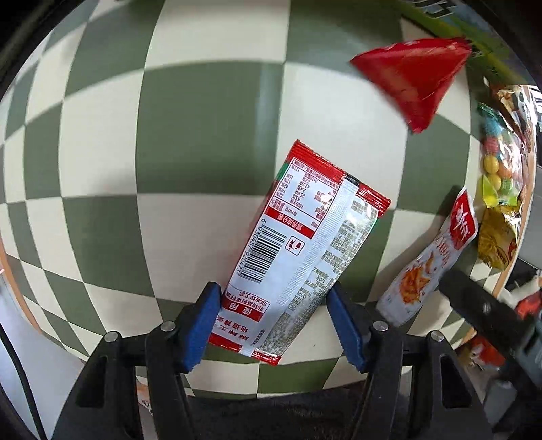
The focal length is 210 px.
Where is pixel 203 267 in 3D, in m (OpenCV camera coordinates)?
(-0.044, 0.024, 0.125)

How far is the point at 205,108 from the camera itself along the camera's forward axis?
0.090 metres

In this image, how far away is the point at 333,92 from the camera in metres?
0.091

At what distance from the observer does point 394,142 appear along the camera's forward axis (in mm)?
104

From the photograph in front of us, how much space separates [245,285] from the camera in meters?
0.130

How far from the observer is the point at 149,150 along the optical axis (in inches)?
3.73

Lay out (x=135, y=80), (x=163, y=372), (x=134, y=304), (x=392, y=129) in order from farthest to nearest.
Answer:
1. (x=134, y=304)
2. (x=392, y=129)
3. (x=135, y=80)
4. (x=163, y=372)

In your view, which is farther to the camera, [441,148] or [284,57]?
[441,148]

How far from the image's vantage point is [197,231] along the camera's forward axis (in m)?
0.116

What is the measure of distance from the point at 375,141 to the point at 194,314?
0.132 meters

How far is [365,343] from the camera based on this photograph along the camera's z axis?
6.5 centimetres

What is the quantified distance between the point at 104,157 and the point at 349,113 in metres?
0.148

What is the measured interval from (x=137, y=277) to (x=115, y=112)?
0.112 metres

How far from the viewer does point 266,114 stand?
0.094m

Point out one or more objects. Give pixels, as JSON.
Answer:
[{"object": "red-and-white packet", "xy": [305, 244]}]

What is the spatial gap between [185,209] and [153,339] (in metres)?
0.072

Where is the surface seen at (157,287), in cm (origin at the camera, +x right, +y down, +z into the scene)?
(-8.2, 4.2, 12.8)

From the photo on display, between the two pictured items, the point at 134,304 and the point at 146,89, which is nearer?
the point at 146,89
